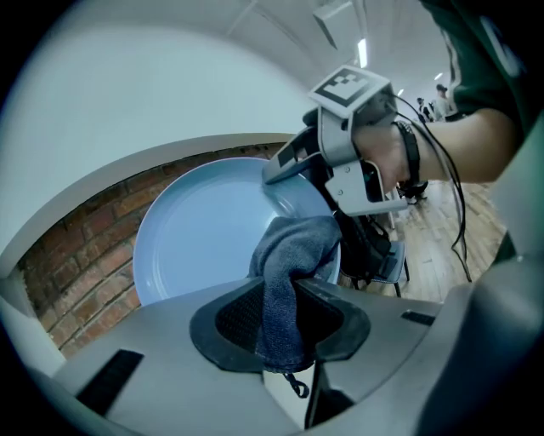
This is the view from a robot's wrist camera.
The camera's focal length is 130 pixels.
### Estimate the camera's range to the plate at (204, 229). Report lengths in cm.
Its depth is about 15.6 centimetres.

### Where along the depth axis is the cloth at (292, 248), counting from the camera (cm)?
The cloth at (292, 248) sits about 9.6 centimetres away.

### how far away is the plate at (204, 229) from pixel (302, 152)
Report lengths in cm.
15.5 centimetres or so.

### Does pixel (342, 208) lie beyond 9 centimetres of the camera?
yes

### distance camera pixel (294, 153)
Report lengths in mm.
That's 138 millimetres.

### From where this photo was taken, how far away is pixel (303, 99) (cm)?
Roughly 110.0 centimetres from the viewpoint.

